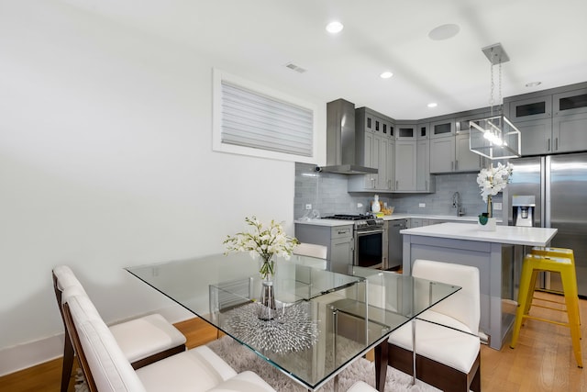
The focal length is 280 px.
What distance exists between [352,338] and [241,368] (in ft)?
3.93

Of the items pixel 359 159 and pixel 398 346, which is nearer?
pixel 398 346

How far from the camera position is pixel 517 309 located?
7.61 ft

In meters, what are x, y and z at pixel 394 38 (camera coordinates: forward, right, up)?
(2.57, 0.93, 1.44)

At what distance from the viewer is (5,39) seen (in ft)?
6.34

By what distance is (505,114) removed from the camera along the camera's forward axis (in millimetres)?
4172

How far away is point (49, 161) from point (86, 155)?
9.3 inches

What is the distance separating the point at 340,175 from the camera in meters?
4.72

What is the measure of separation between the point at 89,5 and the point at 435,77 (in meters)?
3.55

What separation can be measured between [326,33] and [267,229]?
6.62 ft

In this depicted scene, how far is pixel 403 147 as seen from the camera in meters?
5.32

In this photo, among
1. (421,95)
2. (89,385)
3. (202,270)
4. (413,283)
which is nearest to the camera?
(89,385)

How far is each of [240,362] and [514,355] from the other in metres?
2.08

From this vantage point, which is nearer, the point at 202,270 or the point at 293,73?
the point at 202,270

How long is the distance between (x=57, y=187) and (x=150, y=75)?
124 centimetres

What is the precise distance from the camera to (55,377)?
6.27 ft

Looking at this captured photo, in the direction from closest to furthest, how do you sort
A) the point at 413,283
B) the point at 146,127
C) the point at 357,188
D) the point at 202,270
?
the point at 413,283 < the point at 202,270 < the point at 146,127 < the point at 357,188

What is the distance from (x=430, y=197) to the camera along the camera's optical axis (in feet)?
17.7

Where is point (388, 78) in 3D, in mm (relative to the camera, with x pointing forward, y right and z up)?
(3455, 1170, 1447)

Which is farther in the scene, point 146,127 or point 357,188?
point 357,188

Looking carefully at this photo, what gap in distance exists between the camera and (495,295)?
2.22 m

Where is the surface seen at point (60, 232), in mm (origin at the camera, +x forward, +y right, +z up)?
(2152, -1792, -282)

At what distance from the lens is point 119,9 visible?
2.22 metres
